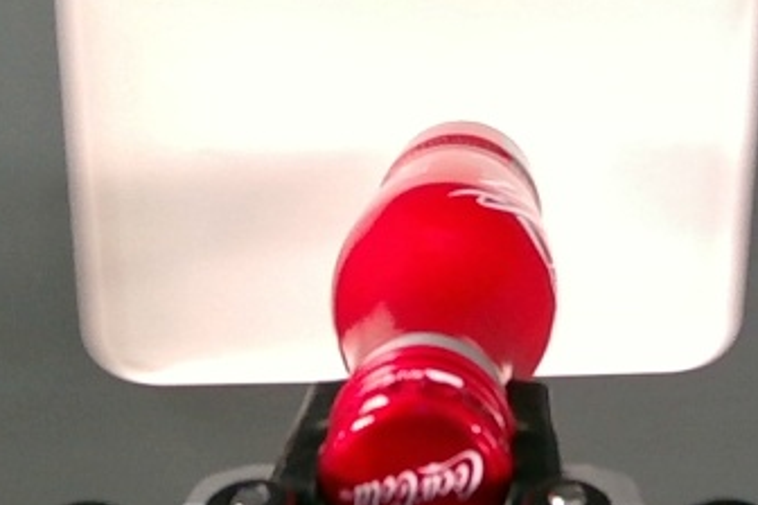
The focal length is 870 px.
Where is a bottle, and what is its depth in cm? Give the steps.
Location: (445, 298)
Endpoints: (338, 335), (543, 353)
Size in the image = √((543 − 338)² + (353 − 335)²) = 206 px
Actual size ≈ 4.3 cm
Distance = focal length × actual size ÷ size in the image = 870 × 4.3 ÷ 206 = 18.2 cm
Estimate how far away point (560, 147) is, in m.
0.509
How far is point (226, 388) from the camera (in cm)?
51.9
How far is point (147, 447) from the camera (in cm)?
52.3
